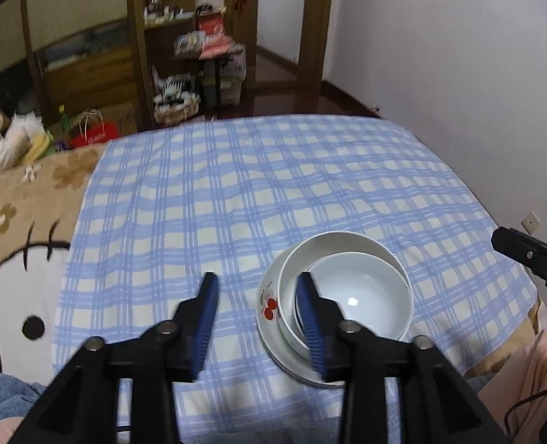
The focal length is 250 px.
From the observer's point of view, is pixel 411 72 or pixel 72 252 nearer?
pixel 72 252

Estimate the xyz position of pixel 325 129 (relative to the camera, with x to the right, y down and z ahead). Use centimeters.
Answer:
(12.9, -22.6, 57.9)

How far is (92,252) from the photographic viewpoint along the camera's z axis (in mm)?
311

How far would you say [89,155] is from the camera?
46.7cm

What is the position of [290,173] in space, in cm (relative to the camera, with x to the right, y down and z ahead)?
(3.2, -8.8, 45.5)

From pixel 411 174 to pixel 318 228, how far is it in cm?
28.9

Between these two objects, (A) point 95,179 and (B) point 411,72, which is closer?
(A) point 95,179

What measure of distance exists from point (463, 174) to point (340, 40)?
1.53 meters

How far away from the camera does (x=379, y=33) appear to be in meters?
1.28

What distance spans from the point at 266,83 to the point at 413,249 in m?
2.07

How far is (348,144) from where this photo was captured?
54.1 cm

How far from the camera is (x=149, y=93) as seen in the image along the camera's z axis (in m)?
1.18

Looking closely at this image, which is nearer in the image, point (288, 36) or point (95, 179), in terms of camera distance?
point (95, 179)

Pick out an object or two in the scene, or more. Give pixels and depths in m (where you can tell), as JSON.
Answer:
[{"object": "large white bowl", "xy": [343, 237], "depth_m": 0.280}, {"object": "smaller bowl", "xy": [359, 300], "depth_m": 0.248}, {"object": "cherry-painted plate", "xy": [267, 328], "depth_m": 0.253}, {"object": "white wall", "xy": [465, 73]}, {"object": "blue checked cloth", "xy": [262, 178], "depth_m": 0.436}]

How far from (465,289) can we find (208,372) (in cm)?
38.8

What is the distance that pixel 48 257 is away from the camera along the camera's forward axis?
290 millimetres

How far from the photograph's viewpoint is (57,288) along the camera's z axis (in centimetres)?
25.8

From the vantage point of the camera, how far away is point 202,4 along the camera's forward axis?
4.018 ft
